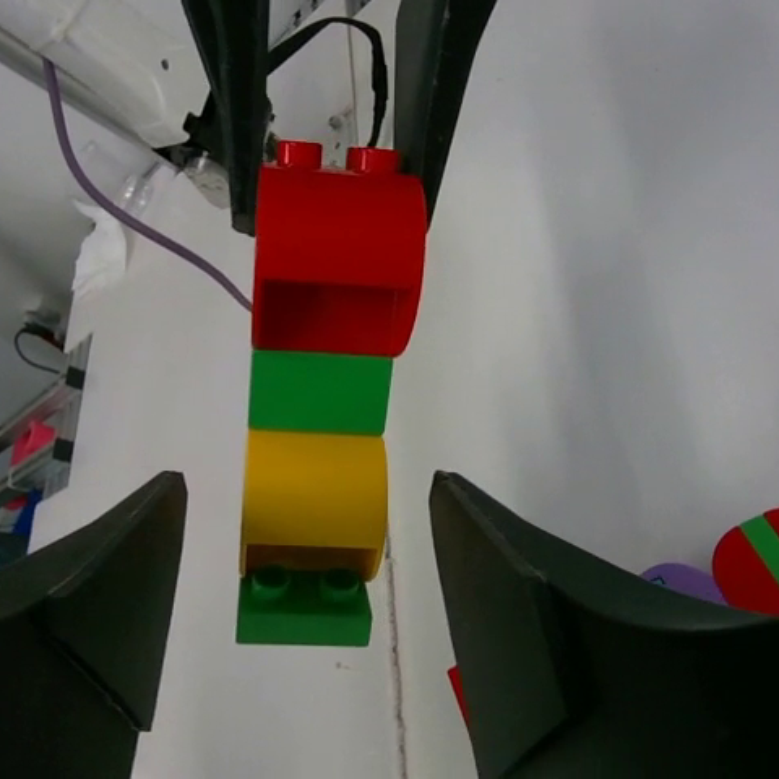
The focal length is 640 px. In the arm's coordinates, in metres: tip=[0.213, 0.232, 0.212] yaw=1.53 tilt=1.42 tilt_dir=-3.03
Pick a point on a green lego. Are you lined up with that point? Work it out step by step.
Green lego: pixel (286, 607)
Going straight down, the gripper lands at: (306, 490)
Error right in the image: about -0.010 m
Error up in the image: about -0.024 m
Image right, in the arm's axes = (cos(yaw), sin(yaw)) = (cos(1.53), sin(1.53)) = (0.041, 0.999)
Image up, in the arm's axes = (-sin(yaw), cos(yaw)) = (-0.999, 0.041)
Move = error right * image right + error up * image up = -0.010 * (0.041, 0.999) + (-0.024) * (-0.999, 0.041) = (0.024, -0.011) m
Goal = tip + move = (0.213, 0.232) + (0.024, -0.011) = (0.237, 0.221) m
Distance to move = sqrt(0.024^2 + (-0.011)^2) = 0.026 m
Lined up (within 0.02 m)? 0.026 >= 0.02, so no
